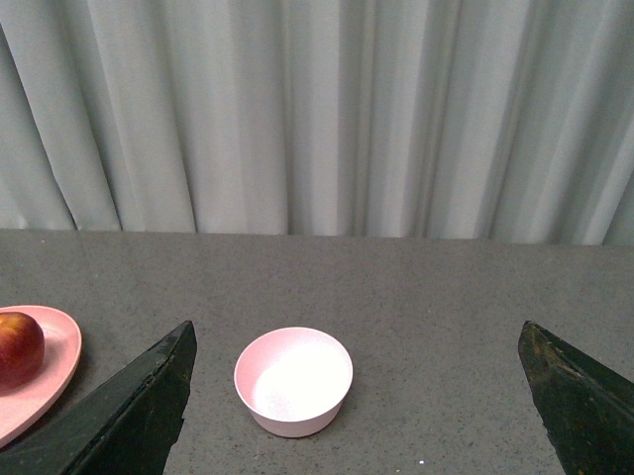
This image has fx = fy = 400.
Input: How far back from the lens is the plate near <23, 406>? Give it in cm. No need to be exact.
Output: Around 41 cm.
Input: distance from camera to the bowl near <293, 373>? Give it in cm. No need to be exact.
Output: I'd say 45 cm.
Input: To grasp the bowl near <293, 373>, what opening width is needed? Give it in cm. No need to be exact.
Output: Probably around 12 cm.
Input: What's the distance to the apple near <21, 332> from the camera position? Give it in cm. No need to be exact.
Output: Looks like 41 cm.
